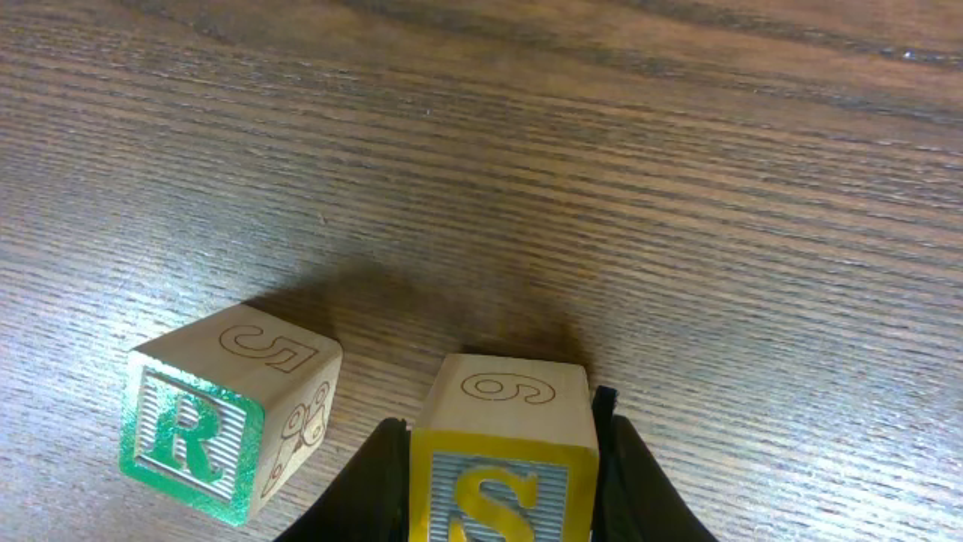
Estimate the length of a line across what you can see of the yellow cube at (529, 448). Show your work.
Actual size ~ 2.9 cm
Edges: (411, 448), (598, 448)
Apparent size = 598 - 411 = 187 px
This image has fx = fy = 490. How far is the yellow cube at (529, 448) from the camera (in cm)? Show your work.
Depth = focal length * actual size / apparent size = 490 * 2.9 / 187 = 7.6 cm
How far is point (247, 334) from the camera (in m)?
0.107
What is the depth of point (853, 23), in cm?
8.1
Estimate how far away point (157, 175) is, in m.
0.116
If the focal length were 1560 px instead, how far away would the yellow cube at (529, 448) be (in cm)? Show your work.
Depth = focal length * actual size / apparent size = 1560 * 2.9 / 187 = 24.2 cm
